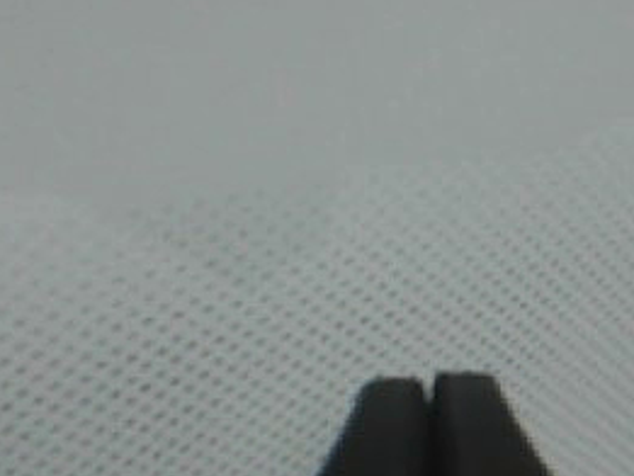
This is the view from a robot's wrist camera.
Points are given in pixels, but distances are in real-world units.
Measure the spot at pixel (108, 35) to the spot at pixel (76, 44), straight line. I'd say 0.3 centimeters.
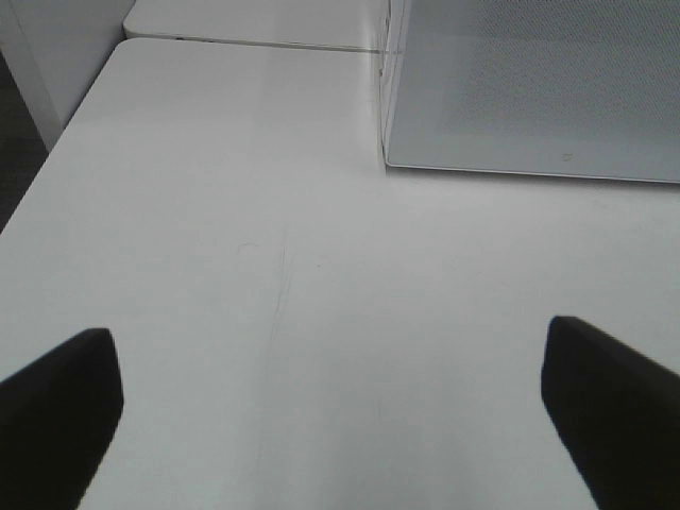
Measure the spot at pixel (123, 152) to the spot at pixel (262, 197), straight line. I'd say 16.2 centimeters.
